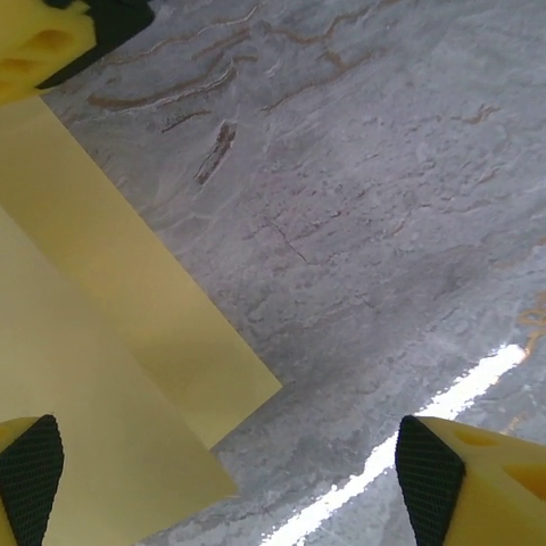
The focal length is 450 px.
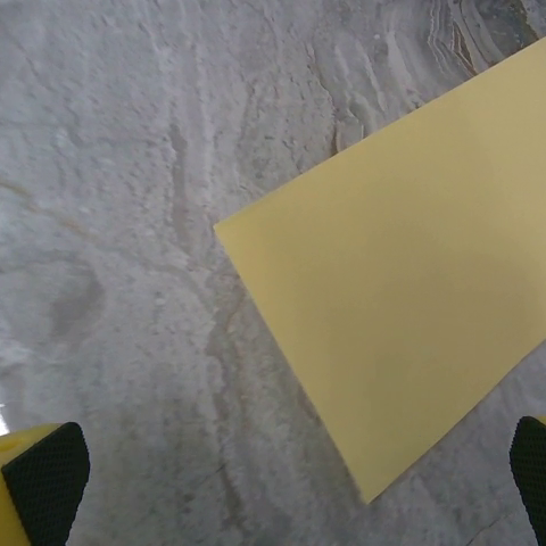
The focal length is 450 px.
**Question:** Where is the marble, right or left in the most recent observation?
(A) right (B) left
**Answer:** B

